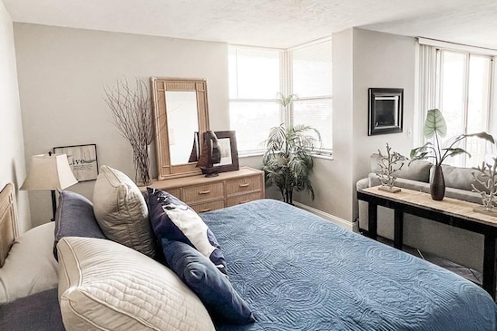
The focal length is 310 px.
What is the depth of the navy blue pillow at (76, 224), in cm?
143.8
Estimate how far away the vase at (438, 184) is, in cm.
264.0
